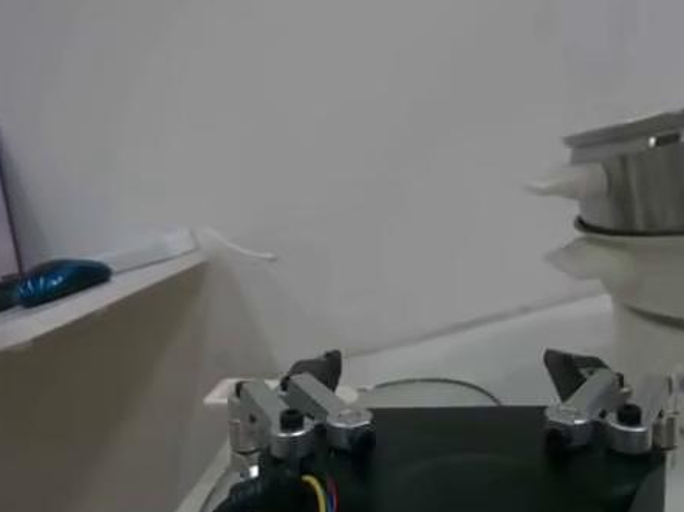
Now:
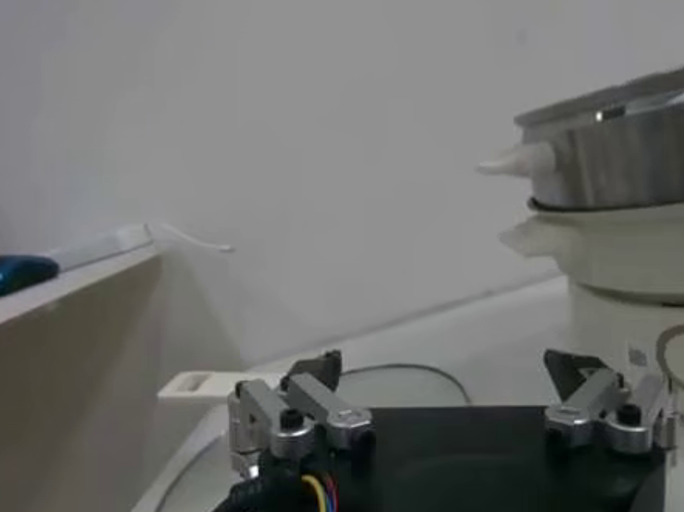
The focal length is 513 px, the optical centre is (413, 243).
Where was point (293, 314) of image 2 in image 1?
[330, 324]
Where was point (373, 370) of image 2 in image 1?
[408, 383]
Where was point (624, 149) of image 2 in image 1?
[679, 175]
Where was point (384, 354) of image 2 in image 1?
[420, 368]
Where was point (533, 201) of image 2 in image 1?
[580, 223]
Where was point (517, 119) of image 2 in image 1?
[566, 140]
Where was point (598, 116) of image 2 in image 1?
[651, 141]
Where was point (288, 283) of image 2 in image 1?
[327, 293]
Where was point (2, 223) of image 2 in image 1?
[58, 227]
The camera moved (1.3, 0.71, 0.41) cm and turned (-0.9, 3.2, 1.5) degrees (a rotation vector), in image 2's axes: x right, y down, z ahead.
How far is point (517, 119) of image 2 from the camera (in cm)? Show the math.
Match in image 1: (566, 140)
Lens distortion: small
Without the rotation = (566, 140) rotated by (0.9, -3.2, -1.5) degrees = (533, 130)
Shift in x = 533 - 517 = 16 px
Pixels from centre = 533 - 413 = 120 px
Depth = (focal length * move right - pixels from centre * move ahead) / shift = (513 * 1.3 - 120 * 0.41) / 16 = (666.9 - 49.2) / 16 = 617.7 / 16 = 38.6 cm
